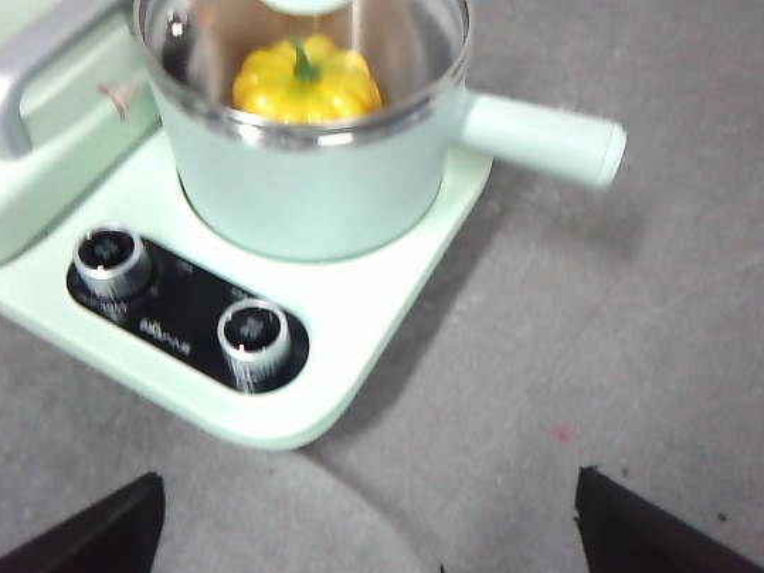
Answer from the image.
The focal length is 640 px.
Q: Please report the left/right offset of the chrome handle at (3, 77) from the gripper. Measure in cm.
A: Left by 17.3 cm
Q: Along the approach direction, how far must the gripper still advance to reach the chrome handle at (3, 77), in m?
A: Around 0.223 m
